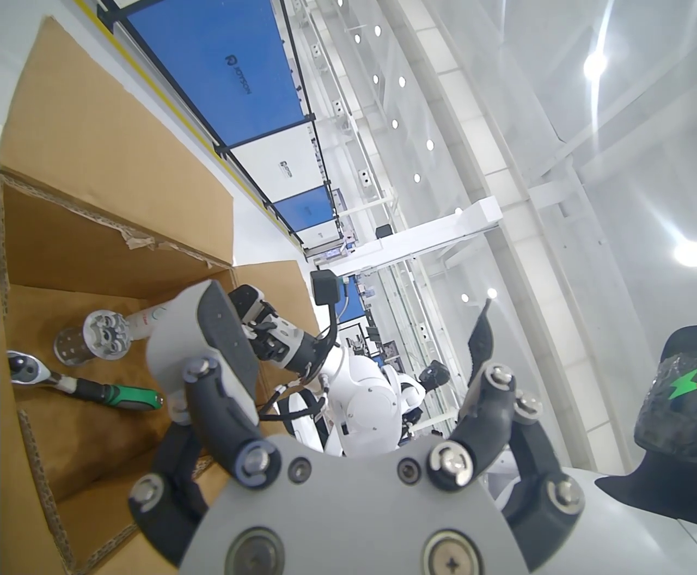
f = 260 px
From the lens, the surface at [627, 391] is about 171.5 in away.
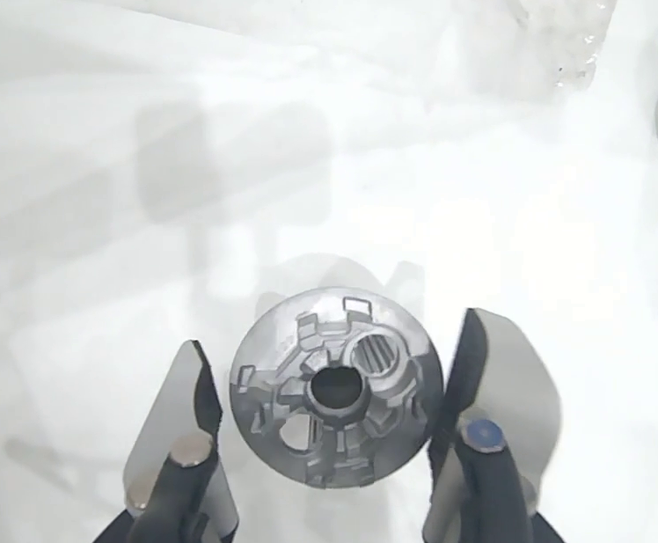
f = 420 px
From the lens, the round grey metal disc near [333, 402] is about 4.1 in away.
